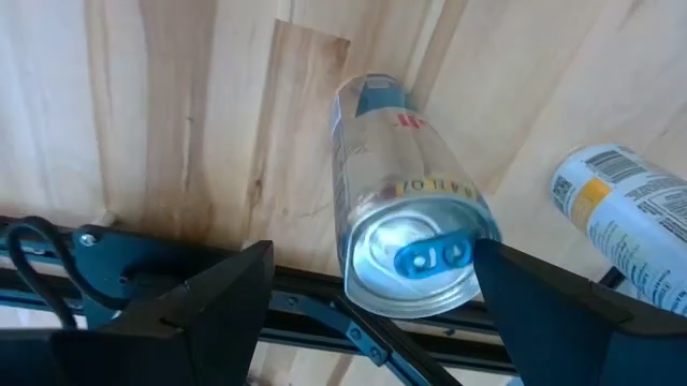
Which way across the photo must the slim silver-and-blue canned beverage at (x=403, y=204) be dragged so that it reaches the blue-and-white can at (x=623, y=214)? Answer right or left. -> right
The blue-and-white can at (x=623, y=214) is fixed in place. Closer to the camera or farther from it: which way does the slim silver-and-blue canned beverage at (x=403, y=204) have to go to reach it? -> farther
